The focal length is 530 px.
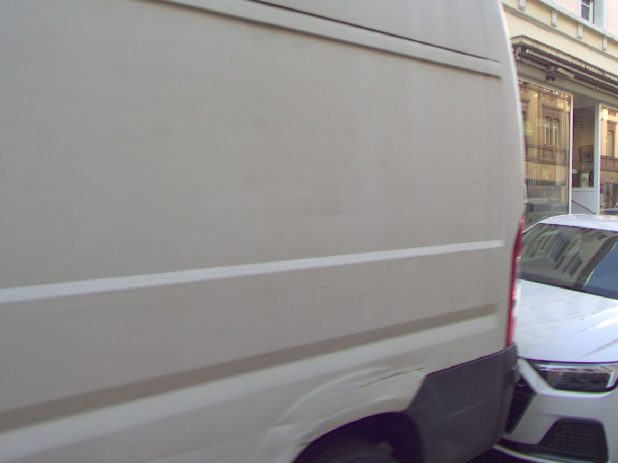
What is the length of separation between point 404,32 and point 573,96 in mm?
10063

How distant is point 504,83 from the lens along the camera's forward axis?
2.05 metres

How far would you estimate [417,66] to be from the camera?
1.92m

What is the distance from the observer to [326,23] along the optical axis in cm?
139

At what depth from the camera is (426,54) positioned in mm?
1603

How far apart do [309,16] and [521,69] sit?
1.31 m

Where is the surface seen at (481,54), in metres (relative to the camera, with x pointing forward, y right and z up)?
(1.86, 0.64, 0.63)

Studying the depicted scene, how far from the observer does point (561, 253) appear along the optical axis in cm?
389

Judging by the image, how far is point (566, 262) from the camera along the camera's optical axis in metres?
3.80

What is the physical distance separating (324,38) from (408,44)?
0.28 m

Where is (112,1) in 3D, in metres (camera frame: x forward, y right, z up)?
(1.19, -0.43, 0.49)

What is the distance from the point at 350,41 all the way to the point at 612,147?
46.1 ft

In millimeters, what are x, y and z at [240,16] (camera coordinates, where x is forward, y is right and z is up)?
(1253, -157, 492)

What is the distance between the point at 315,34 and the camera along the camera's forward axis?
1.40m

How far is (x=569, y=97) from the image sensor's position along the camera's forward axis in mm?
10004

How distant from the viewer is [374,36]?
1492mm

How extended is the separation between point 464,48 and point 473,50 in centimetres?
7
